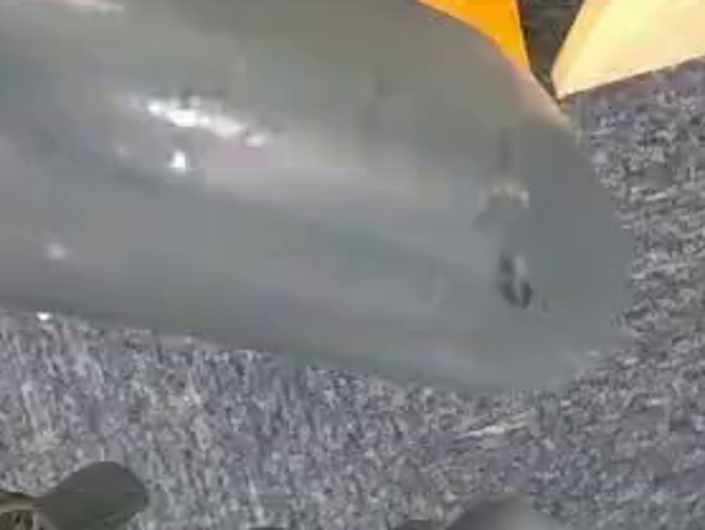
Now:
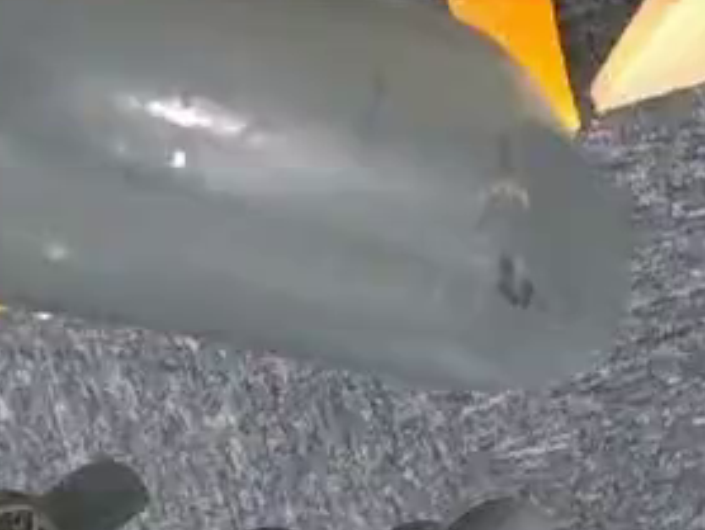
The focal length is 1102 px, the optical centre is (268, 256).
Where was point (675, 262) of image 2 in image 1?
[633, 245]
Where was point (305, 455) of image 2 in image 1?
[269, 434]
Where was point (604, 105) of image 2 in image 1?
[564, 90]
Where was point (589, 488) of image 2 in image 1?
[548, 467]
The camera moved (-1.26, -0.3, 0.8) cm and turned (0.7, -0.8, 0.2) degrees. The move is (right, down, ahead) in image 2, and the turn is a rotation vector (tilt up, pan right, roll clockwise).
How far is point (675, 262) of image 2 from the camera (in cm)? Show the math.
Same point in image 1: (633, 245)
Lens distortion: small
With the camera's turn undone = (633, 245) rotated by (-0.7, 0.8, -0.2) degrees = (650, 257)
Parallax in x = 650 - 675 = -25 px
Pixels from centre = 650 - 268 = 382 px
Depth = (focal length × move right - pixels from centre × move ahead) / parallax = (1102 × (-1.26) - 382 × 0.8) / (-25) = (-1388.52 - 305.6) / (-25) = -1694.12 / (-25) = 67.8 cm
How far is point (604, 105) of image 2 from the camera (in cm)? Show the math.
Same point in image 1: (564, 90)
Lens distortion: small
With the camera's turn undone = (564, 90) rotated by (-0.7, 0.8, -0.2) degrees = (579, 102)
Parallax in x = 579 - 604 = -25 px
Pixels from centre = 579 - 268 = 311 px
Depth = (focal length × move right - pixels from centre × move ahead) / parallax = (1102 × (-1.26) - 311 × 0.8) / (-25) = (-1388.52 - 248.8) / (-25) = -1637.32 / (-25) = 65.5 cm
